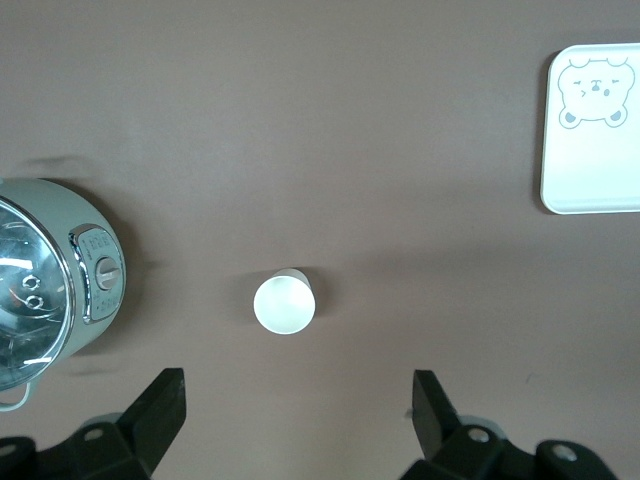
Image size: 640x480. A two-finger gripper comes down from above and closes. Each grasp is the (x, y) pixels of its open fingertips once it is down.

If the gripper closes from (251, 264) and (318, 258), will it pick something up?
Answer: No

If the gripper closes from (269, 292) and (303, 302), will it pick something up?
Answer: No

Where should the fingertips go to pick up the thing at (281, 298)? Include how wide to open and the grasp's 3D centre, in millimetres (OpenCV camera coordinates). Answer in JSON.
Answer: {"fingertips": [[253, 288], [319, 306]], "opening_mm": 90, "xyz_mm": [-49, 71, 517]}

